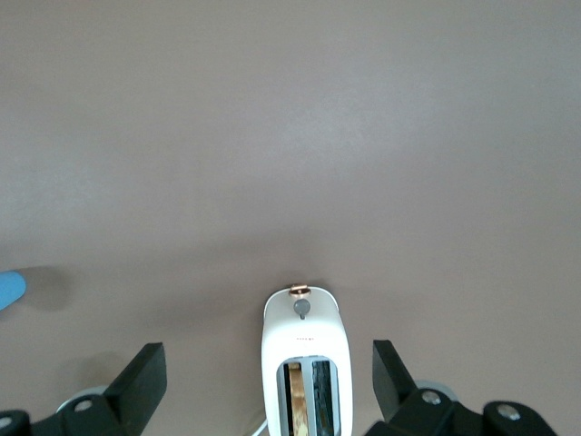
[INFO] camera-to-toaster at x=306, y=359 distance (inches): 20
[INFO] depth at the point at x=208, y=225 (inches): 25
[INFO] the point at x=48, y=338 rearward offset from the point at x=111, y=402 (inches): 22
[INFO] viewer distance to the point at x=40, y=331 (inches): 26
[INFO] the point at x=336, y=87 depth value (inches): 24
